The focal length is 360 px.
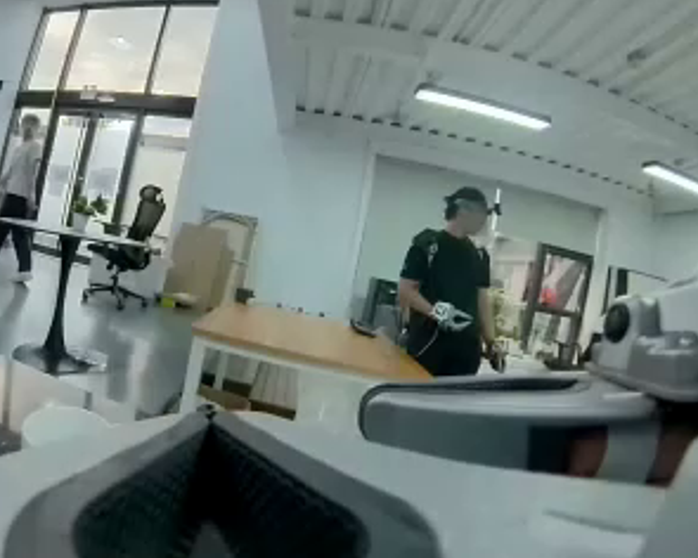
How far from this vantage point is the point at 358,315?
15.616 ft

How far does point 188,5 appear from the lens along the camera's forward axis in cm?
411.7

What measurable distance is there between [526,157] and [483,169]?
74.2cm

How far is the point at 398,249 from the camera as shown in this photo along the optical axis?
4.84 meters

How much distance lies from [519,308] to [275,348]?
4.72 meters

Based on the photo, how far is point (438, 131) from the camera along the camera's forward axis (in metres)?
4.70

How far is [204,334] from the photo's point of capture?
1.38 metres

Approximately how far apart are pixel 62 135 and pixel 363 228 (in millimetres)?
4657

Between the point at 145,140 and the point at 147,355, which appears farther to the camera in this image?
the point at 145,140

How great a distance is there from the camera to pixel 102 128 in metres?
4.04

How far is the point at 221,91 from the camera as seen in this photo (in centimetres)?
405.3

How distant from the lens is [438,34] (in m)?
2.47

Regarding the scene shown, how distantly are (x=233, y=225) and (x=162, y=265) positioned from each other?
3.319 feet

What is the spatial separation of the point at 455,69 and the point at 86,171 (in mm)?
4827

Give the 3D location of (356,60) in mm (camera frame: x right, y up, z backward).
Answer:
(176, 1972, -3026)

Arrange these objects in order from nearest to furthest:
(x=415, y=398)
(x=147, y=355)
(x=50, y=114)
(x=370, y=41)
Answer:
(x=415, y=398) < (x=147, y=355) < (x=370, y=41) < (x=50, y=114)

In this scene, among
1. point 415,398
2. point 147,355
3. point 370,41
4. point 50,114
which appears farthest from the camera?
point 50,114

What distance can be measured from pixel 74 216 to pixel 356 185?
3495 millimetres

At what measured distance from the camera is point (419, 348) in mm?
1902

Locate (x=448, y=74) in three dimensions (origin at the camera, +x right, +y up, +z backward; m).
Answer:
(0.947, 1.704, -2.938)

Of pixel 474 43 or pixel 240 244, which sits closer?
pixel 474 43

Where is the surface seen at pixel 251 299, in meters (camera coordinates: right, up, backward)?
(-0.624, -0.139, -2.300)

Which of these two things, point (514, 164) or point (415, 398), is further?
point (514, 164)
